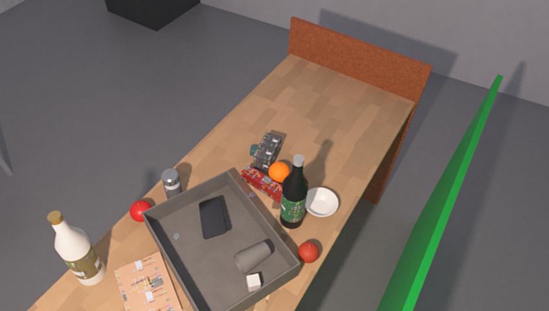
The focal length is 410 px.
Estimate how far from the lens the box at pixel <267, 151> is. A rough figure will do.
5 feet

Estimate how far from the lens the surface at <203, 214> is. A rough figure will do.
4 feet

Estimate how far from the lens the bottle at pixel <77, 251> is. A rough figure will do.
3 feet

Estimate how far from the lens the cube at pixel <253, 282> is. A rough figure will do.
4 feet

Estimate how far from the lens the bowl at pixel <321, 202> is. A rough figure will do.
5 feet

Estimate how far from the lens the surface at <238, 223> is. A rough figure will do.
4 feet

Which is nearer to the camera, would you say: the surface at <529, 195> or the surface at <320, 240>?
the surface at <320, 240>

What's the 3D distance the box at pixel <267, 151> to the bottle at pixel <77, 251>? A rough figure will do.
2 feet

